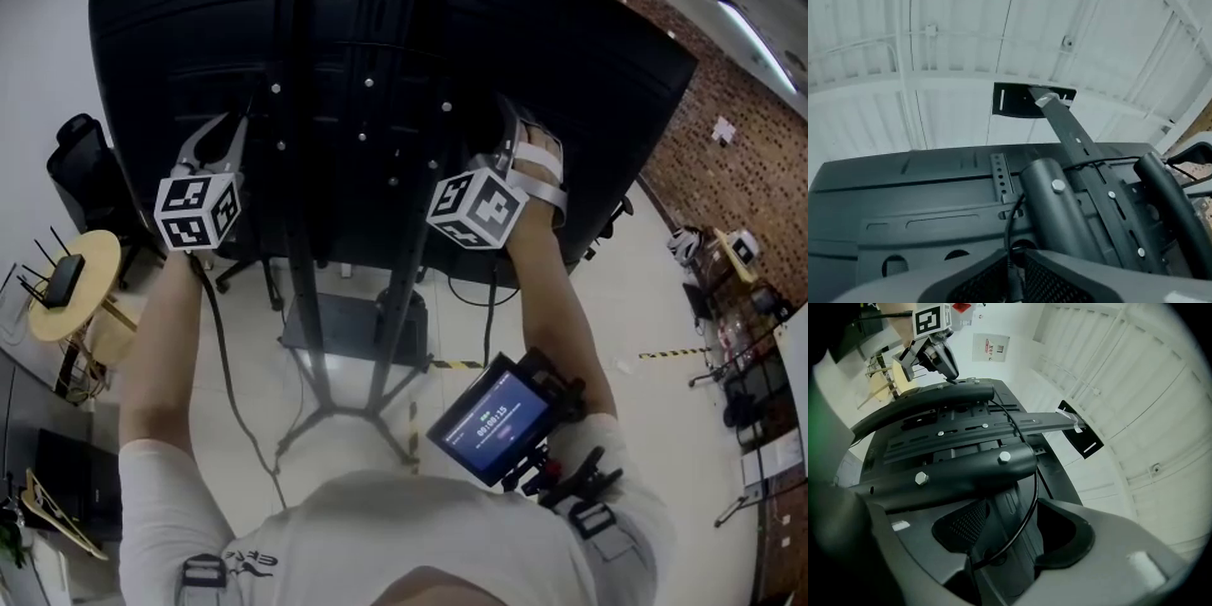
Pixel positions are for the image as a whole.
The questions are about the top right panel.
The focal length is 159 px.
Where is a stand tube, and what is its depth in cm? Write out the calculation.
Position in the image: (1050, 208)
Edge pixels: (1033, 228), (1079, 205)
Span in the image = sqrt((1079 - 1033)^2 + (228 - 205)^2) = 51 px
Real span ≈ 4.9 cm
Distance from the camera = focal length * real span / span in the image = 159 * 4.9 / 51 = 15.3 cm
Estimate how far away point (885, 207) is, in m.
0.232
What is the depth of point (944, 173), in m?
0.302
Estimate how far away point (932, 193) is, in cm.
26.7
